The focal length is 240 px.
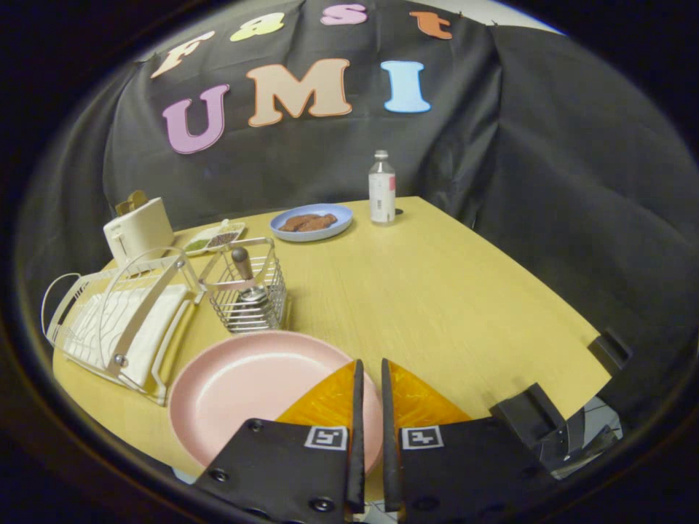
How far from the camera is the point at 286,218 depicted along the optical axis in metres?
0.62

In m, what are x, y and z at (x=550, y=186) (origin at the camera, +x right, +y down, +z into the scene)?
(0.663, -0.307, 0.549)

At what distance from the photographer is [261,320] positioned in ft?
0.89

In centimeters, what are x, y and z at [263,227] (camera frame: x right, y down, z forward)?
(-23.2, -10.7, 61.1)

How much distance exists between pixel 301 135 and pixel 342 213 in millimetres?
391

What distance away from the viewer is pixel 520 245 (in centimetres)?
74.7

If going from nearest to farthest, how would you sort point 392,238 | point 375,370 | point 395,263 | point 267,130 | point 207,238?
1. point 375,370
2. point 395,263
3. point 392,238
4. point 207,238
5. point 267,130

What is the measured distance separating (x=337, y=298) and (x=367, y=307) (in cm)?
5.0

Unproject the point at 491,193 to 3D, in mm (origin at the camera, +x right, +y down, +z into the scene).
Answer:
(579, -339, 831)

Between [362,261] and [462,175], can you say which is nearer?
[362,261]

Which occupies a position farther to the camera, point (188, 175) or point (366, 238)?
point (188, 175)

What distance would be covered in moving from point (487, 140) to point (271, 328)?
0.99m

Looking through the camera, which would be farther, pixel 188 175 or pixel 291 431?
pixel 188 175

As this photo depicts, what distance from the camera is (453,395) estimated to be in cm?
19.6

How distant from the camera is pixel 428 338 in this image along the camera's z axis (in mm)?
271

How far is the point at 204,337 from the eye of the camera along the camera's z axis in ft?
0.95

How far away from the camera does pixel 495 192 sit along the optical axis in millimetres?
806

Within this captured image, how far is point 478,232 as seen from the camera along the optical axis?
3.115 feet

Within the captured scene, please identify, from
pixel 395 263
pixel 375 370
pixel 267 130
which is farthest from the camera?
pixel 267 130

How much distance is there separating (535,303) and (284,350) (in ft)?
1.20

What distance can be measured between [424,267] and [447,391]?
24.9cm

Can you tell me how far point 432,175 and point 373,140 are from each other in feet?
0.87

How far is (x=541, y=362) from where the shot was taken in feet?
0.66
